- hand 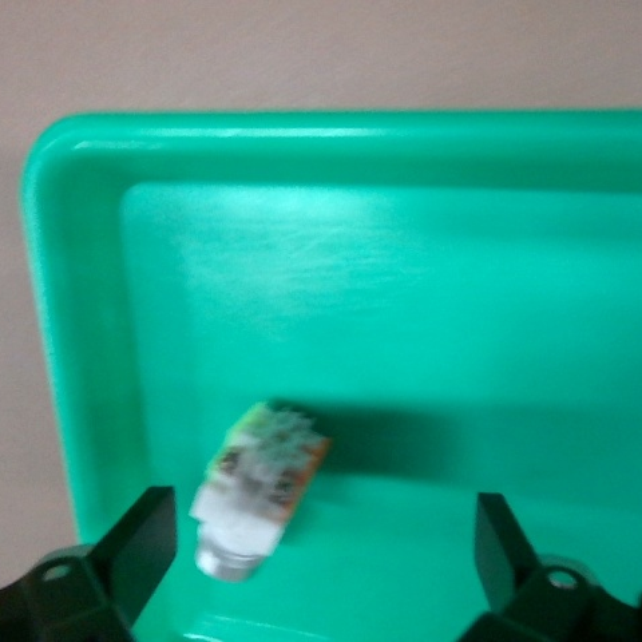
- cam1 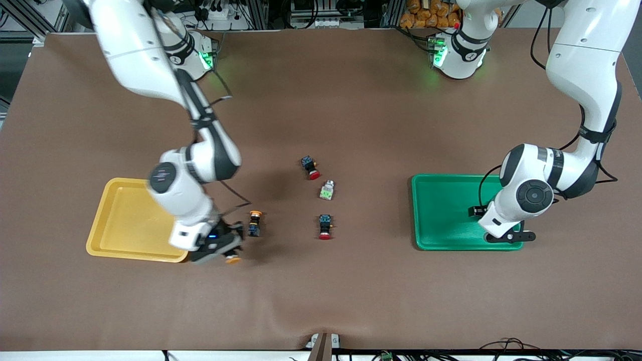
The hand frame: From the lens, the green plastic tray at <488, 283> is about 0.166 metres away.
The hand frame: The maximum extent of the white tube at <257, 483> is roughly 0.067 metres.
